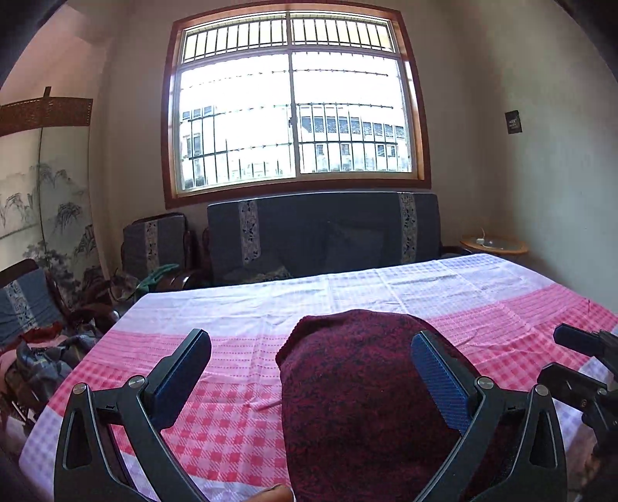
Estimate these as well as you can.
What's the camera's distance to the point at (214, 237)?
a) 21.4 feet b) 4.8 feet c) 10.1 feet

b

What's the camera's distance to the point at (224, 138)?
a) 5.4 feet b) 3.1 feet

a

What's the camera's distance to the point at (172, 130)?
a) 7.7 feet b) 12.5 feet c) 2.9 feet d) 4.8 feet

d

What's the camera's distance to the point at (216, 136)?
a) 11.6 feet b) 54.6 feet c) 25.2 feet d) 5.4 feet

d

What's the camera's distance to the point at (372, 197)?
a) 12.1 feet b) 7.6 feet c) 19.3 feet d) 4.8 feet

d

